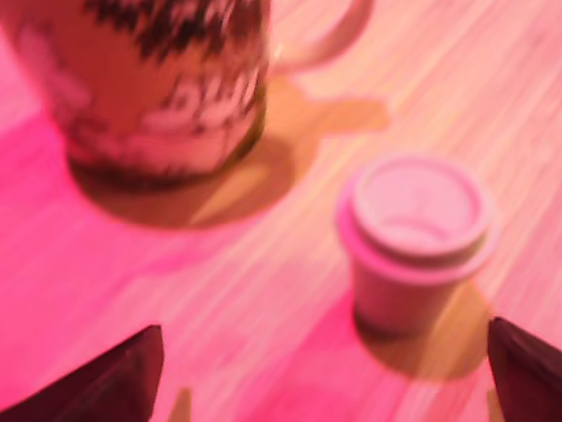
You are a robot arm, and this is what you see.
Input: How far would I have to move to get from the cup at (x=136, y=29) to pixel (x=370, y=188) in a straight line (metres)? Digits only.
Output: 0.065
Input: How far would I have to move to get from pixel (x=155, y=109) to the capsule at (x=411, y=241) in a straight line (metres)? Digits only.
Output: 0.078
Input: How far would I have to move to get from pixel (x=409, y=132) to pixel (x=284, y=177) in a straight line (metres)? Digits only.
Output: 0.047
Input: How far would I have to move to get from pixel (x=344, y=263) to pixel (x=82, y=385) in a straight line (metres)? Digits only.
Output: 0.087
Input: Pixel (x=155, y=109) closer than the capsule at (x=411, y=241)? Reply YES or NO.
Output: NO.
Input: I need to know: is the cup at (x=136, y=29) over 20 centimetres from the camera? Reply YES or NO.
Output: NO.
